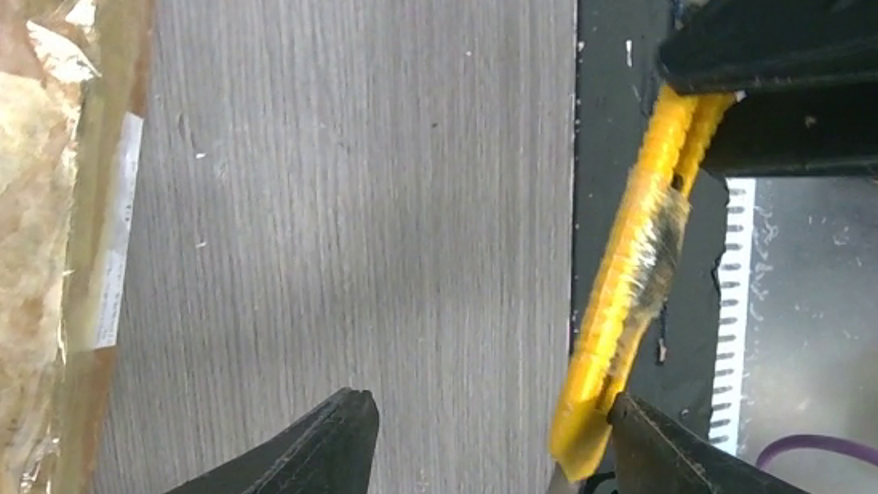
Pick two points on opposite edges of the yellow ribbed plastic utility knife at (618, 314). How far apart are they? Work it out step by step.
Physical size ≈ 1.5 cm
Edges: (589, 305), (646, 324)
Apparent size = √((646 − 589)² + (324 − 305)²) = 60 px
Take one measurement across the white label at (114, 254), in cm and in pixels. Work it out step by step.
Physical size ≈ 7.4 cm
Edges: (104, 345), (132, 113)
Apparent size = √((132 − 104)² + (345 − 113)²) = 234 px
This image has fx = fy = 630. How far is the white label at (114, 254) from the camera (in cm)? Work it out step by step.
Depth = focal length × physical size ÷ apparent size = 630 × 7.4 ÷ 234 = 19.9 cm
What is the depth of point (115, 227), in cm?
19.5
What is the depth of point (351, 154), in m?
0.270
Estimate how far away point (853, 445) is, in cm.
27.7
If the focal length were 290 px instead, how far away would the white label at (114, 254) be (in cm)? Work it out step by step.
Depth = focal length × physical size ÷ apparent size = 290 × 7.4 ÷ 234 = 9.2 cm
